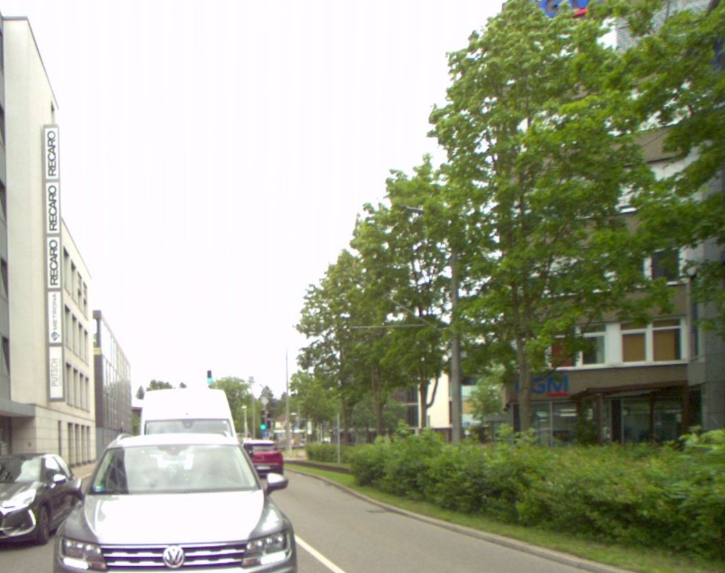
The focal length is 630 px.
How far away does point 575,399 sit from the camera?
31.3 metres

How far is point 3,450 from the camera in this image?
2060 centimetres

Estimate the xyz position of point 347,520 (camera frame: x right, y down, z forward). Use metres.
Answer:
(-0.24, 4.82, 13.04)

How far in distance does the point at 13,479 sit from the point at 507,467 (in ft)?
29.2

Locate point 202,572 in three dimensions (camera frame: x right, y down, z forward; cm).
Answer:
(-101, 185, 381)

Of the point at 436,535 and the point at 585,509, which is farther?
the point at 436,535

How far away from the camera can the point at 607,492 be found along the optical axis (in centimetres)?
904

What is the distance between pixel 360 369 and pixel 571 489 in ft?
107

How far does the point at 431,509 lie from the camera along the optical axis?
45.8 ft

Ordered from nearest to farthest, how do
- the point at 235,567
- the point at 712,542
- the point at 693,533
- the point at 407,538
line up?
the point at 235,567 < the point at 712,542 < the point at 693,533 < the point at 407,538

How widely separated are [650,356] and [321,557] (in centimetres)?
2582

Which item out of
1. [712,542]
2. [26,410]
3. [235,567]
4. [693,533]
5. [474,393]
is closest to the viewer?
[235,567]

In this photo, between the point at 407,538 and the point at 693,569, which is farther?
the point at 407,538

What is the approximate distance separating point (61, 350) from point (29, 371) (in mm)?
3127

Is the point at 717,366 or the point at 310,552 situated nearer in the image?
the point at 310,552

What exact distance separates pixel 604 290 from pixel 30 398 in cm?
2134

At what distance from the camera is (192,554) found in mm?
3873

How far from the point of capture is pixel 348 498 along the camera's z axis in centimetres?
1793

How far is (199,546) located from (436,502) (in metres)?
10.4

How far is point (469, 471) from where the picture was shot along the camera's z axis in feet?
39.5

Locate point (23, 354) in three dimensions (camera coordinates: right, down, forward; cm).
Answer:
(-1466, 245, 2520)

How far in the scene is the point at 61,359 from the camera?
27984mm

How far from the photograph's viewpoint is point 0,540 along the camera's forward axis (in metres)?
7.60
